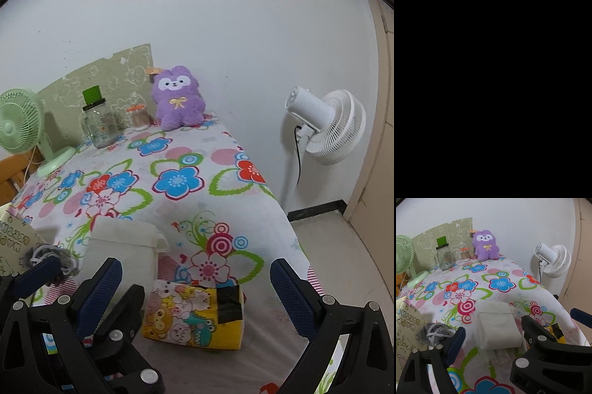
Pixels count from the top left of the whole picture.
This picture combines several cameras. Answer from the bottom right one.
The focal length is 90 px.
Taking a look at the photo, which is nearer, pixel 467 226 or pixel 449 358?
pixel 449 358

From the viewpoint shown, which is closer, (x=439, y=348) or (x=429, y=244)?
(x=439, y=348)

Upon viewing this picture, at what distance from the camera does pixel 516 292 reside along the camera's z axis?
25.1 centimetres

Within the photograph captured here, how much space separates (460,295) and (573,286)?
3.998 ft

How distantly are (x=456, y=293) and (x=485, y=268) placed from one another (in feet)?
0.627

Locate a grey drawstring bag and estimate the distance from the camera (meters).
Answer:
(434, 333), 0.116 meters

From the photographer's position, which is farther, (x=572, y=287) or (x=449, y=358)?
(x=572, y=287)

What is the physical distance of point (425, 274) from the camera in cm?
44.1

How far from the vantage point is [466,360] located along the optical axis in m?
0.123

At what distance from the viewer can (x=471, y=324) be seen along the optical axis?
181mm

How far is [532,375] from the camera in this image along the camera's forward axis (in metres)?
0.031

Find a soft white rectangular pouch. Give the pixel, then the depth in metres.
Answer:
[497,327], 0.121 metres

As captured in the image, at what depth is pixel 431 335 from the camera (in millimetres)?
119

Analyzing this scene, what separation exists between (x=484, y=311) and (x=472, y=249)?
0.546m

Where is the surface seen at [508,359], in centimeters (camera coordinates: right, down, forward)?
(2.2, 10.1, 12.1)

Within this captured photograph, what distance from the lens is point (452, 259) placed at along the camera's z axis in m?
0.451

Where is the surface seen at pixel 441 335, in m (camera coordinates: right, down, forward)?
(-0.085, 0.061, 0.122)

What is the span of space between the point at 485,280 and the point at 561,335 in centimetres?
27.2

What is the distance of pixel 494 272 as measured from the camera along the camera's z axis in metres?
0.353
